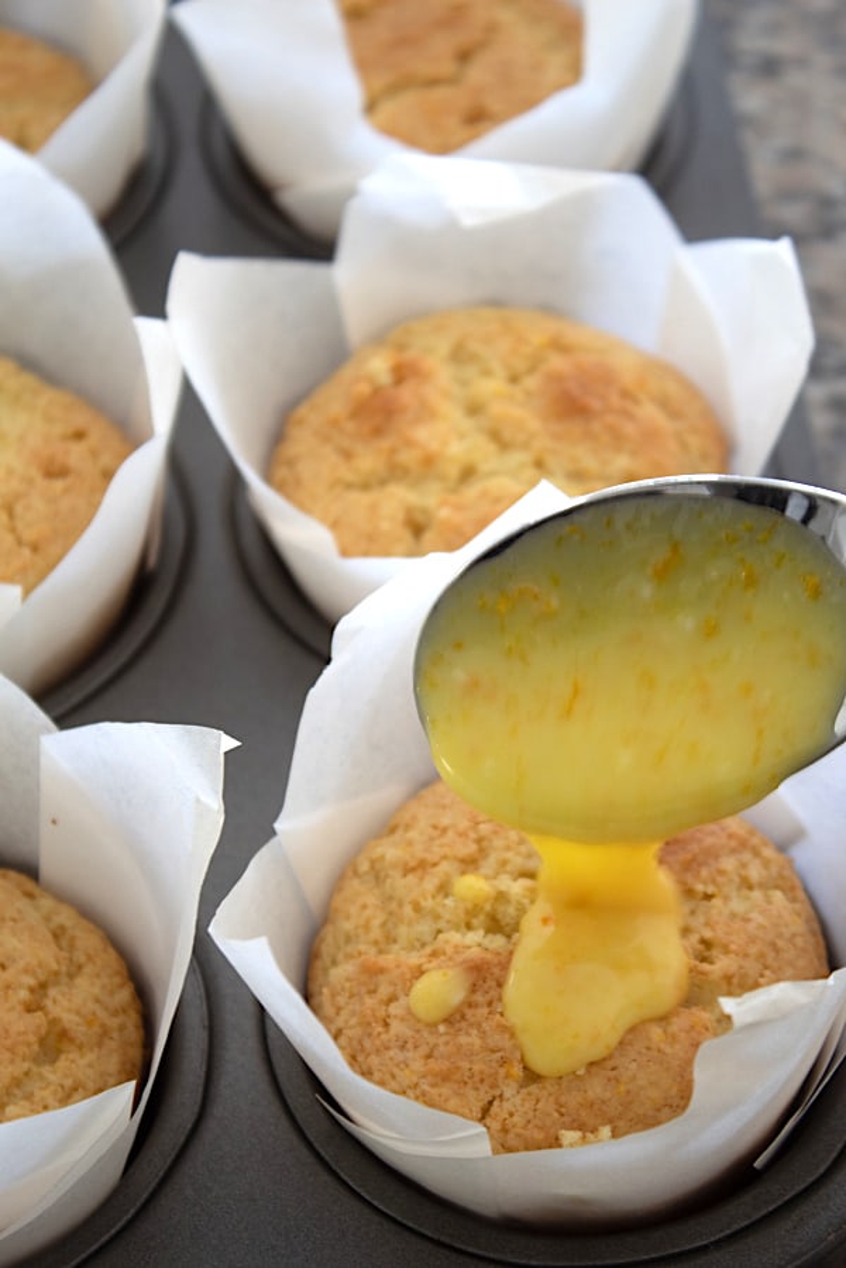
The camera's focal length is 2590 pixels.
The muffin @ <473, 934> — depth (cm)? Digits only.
33.2
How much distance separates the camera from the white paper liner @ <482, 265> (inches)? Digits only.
15.9
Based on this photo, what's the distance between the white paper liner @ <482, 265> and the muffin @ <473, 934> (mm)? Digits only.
120
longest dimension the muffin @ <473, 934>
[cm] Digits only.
6.6
